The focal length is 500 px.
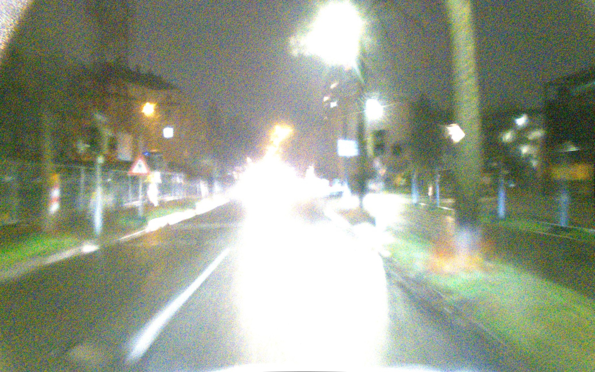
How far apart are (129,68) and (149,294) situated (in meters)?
36.0

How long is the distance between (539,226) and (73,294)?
11.0 meters

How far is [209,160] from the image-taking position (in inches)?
1466

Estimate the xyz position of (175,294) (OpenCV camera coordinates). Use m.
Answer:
(-1.71, 1.44, 6.73)

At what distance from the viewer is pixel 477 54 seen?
795 cm

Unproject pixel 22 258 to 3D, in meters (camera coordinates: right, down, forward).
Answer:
(-5.26, 1.35, 9.41)

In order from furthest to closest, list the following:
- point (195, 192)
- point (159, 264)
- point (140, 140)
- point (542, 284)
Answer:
point (195, 192)
point (140, 140)
point (159, 264)
point (542, 284)

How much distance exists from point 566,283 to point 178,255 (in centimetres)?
719

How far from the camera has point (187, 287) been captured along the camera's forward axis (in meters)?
7.07

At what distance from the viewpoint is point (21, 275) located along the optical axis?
352 inches

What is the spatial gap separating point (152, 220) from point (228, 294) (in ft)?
40.6

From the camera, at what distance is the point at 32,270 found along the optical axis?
9.38 metres

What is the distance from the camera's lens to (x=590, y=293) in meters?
5.97

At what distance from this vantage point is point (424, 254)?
903cm

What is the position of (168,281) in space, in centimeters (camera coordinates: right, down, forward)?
(-206, 145, 768)

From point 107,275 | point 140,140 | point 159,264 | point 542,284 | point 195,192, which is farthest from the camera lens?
point 195,192

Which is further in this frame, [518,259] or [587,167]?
[587,167]

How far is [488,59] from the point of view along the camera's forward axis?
25.9 ft

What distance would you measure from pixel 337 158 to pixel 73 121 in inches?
1167

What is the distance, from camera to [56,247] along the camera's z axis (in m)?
10.9

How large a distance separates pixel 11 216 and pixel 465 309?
15024 millimetres

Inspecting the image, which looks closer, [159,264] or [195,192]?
[159,264]

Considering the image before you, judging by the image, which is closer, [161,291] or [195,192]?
[161,291]
